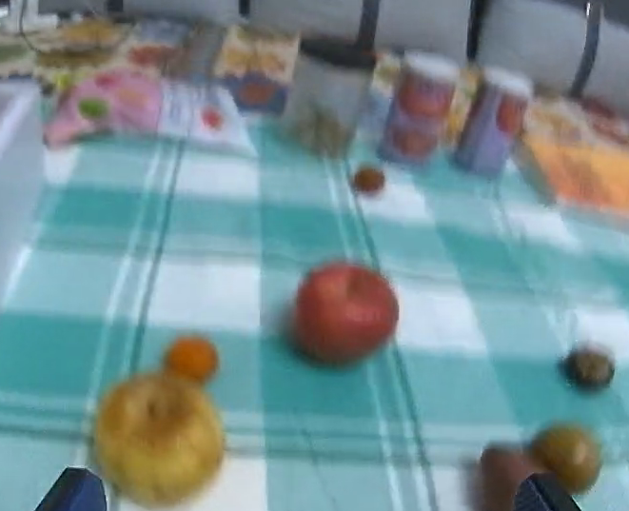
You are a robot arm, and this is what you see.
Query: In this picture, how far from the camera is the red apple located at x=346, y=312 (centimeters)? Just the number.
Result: 35.5
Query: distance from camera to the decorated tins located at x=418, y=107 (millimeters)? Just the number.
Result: 613
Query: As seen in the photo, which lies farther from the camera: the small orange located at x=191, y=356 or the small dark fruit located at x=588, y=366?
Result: small dark fruit
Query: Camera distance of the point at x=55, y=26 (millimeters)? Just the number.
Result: 1160
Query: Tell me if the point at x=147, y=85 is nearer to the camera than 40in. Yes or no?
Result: yes
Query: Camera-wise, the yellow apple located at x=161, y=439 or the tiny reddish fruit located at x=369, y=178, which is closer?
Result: yellow apple
